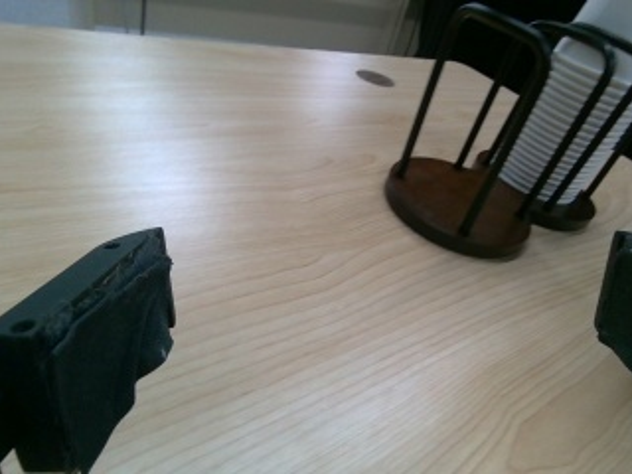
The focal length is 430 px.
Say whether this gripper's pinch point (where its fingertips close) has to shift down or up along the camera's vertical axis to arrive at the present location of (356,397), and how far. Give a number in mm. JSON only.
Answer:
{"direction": "down", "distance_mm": 59}

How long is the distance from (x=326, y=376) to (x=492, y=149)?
0.852 feet

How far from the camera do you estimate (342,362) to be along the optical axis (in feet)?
0.605

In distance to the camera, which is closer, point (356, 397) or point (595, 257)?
point (356, 397)

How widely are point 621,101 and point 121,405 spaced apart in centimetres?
32.1

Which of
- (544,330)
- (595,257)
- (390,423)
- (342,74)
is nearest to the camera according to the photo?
(390,423)

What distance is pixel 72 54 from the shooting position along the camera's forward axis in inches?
14.30

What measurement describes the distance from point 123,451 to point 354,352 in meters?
0.095

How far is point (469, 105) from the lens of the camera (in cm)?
52.0

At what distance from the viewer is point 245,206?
0.838 feet

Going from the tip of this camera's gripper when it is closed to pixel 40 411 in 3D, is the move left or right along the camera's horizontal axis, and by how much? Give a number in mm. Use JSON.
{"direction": "left", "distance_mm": 53}

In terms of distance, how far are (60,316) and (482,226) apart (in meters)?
0.263

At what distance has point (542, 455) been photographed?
0.557 feet

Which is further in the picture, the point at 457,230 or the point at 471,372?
the point at 457,230

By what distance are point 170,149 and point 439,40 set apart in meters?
1.475

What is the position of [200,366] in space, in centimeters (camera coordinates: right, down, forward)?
(-4.5, 5.0, 16.8)

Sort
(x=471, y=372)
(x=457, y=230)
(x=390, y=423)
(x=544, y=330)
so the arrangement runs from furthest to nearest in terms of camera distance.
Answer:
(x=457, y=230)
(x=544, y=330)
(x=471, y=372)
(x=390, y=423)

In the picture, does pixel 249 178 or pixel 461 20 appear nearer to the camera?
pixel 461 20

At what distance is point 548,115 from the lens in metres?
0.299

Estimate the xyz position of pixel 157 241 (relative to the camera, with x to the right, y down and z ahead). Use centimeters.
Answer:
(-3.0, 0.1, 8.3)

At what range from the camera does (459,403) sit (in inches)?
7.11

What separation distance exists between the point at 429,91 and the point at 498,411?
0.187 meters

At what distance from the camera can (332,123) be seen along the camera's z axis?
37.9cm

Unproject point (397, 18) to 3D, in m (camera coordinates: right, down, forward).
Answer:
(0.358, -0.948, 1.830)

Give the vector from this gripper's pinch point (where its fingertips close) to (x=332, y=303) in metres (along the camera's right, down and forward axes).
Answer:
(-0.008, 0.026, 0.098)

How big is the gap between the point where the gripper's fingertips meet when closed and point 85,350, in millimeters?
70

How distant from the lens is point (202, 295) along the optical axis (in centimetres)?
19.6
